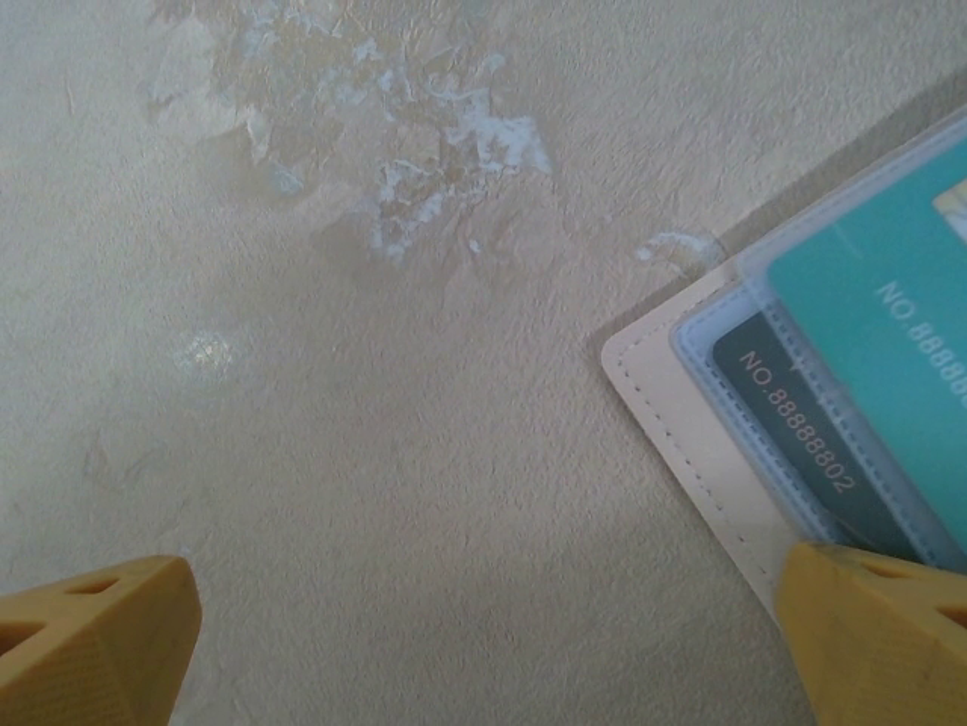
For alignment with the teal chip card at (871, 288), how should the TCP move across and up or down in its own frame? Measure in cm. The gripper should go 6.0 cm to the right and 4.2 cm up.
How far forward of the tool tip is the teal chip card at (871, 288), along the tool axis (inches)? 0.7 in.
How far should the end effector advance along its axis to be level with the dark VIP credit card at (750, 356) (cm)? Around 2.1 cm forward.
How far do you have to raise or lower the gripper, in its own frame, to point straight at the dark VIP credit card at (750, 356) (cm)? Move 2.9 cm up.
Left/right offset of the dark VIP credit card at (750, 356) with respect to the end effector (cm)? Looks like 4.5 cm to the right.
